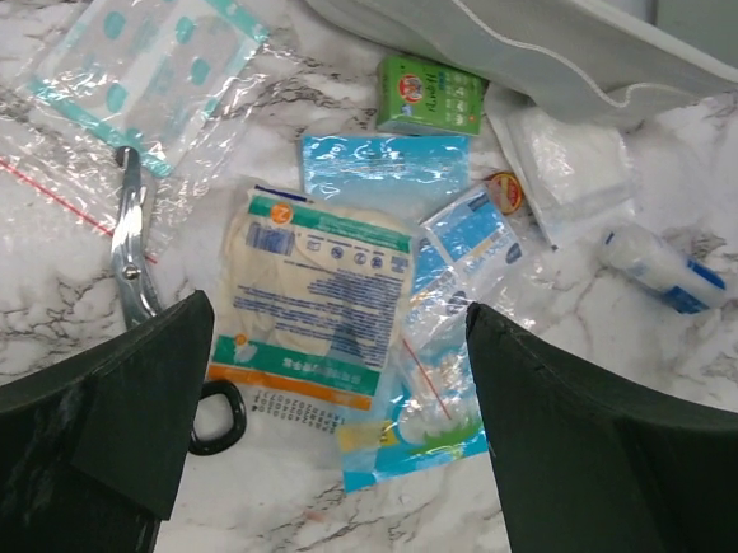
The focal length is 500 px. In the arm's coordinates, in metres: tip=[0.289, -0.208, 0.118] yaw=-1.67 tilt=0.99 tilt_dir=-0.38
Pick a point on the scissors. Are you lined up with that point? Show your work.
Scissors: at (138, 293)
Where the gripper would land if it went straight down: (263, 305)
Error right in the picture ≈ -0.056 m
Error up in the picture ≈ 0.005 m
Picture right, in the arm's axes = (cos(yaw), sin(yaw)) = (cos(-1.67), sin(-1.67)) = (-0.099, -0.995)
Picture up, in the arm's axes = (-sin(yaw), cos(yaw)) = (0.995, -0.099)
Move = error right × picture right + error up × picture up = -0.056 × (-0.099, -0.995) + 0.005 × (0.995, -0.099) = (0.011, 0.055) m
Goal = tip + move = (0.289, -0.208) + (0.011, 0.055) = (0.300, -0.153) m
Distance to move = √(0.011² + 0.055²) = 0.056 m
Lined up (within 0.02 m)? 0.056 ≥ 0.02, so no
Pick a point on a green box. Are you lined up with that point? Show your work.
Green box: at (429, 98)
Where the gripper would land if it went straight down: (263, 305)
Error right in the picture ≈ 0.083 m
Error up in the picture ≈ 0.107 m
Picture right, in the arm's axes = (cos(yaw), sin(yaw)) = (cos(-1.67), sin(-1.67)) = (-0.099, -0.995)
Picture up, in the arm's axes = (-sin(yaw), cos(yaw)) = (0.995, -0.099)
Move = error right × picture right + error up × picture up = 0.083 × (-0.099, -0.995) + 0.107 × (0.995, -0.099) = (0.098, -0.093) m
Goal = tip + move = (0.289, -0.208) + (0.098, -0.093) = (0.387, -0.301) m
Distance to move = √(0.098² + (-0.093)²) = 0.135 m
Lined up (within 0.02 m)? 0.135 ≥ 0.02, so no
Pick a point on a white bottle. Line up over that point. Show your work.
White bottle: at (686, 285)
Where the gripper would land if it went straight down: (263, 305)
Error right in the picture ≈ 0.265 m
Error up in the picture ≈ 0.009 m
Picture right, in the arm's axes = (cos(yaw), sin(yaw)) = (cos(-1.67), sin(-1.67)) = (-0.099, -0.995)
Picture up, in the arm's axes = (-sin(yaw), cos(yaw)) = (0.995, -0.099)
Move = error right × picture right + error up × picture up = 0.265 × (-0.099, -0.995) + 0.009 × (0.995, -0.099) = (-0.017, -0.265) m
Goal = tip + move = (0.289, -0.208) + (-0.017, -0.265) = (0.272, -0.473) m
Distance to move = √((-0.017)² + (-0.265)²) = 0.266 m
Already lined up (within 0.02 m)? 0.266 ≥ 0.02, so no
